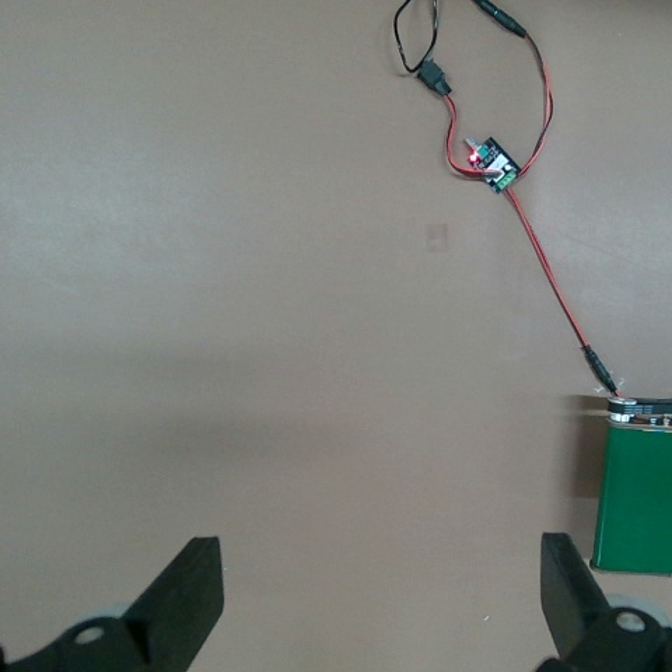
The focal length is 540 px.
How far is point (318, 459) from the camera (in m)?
0.602
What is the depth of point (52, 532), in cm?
59.9
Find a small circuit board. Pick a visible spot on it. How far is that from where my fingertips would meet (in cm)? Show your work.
Where the fingertips would meet: pixel (384, 547), depth ≈ 16.4 cm
Small circuit board: pixel (487, 157), depth ≈ 56.3 cm
Ahead = object depth - fingertip depth = 56.3 - 16.4 = 39.9 cm
Right of the fingertips ≈ 8.2 cm
Down from the fingertips ≈ -25.4 cm
Distance = √(ahead² + right² + down²) = √(39.9² + 8.2² + (-25.4)²) = 48.0 cm
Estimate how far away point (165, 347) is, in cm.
58.3
